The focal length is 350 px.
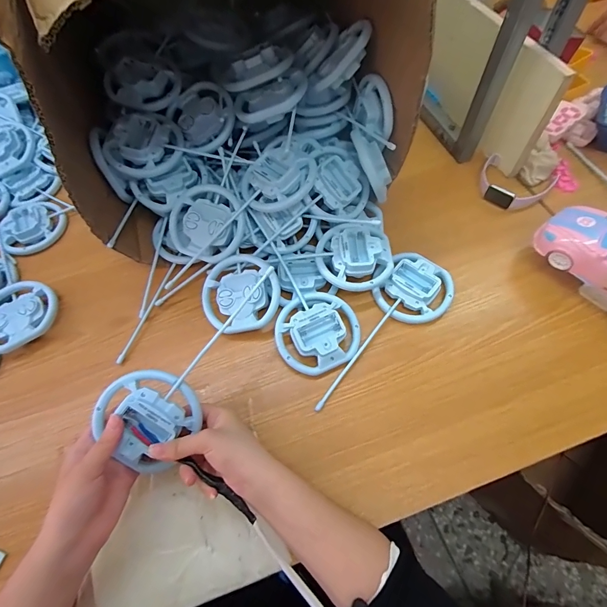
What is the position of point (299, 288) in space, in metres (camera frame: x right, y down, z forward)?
(-0.005, -0.018, 0.444)

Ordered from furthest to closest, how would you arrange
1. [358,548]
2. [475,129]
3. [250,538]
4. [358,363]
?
[475,129], [358,363], [250,538], [358,548]

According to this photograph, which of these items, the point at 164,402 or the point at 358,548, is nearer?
the point at 358,548

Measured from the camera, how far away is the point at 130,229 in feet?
1.60

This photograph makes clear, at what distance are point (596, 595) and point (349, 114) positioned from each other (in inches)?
46.52

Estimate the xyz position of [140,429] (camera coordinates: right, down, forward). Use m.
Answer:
(-0.158, 0.122, 0.342)

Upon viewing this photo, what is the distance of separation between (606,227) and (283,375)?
0.42 meters

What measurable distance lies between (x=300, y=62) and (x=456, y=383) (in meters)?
0.47

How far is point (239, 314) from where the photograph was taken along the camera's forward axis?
0.43 meters

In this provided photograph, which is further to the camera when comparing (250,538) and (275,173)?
(275,173)

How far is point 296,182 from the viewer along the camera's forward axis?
0.45 meters

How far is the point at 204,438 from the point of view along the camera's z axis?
32.9 cm

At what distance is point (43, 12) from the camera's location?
0.25 metres

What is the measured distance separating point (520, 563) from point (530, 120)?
0.99 meters

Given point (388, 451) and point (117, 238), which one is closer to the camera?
point (388, 451)

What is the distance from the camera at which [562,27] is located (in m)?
0.44

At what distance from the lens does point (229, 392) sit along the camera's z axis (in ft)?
1.37

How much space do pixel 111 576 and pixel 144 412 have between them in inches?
6.39

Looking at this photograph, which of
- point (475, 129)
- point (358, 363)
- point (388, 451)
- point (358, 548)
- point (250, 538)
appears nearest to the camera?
point (358, 548)

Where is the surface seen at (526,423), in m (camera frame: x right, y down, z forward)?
(0.249, 0.134, 0.394)

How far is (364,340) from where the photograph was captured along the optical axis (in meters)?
0.44

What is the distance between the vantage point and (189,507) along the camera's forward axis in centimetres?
36.2

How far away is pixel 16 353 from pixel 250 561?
1.248 feet
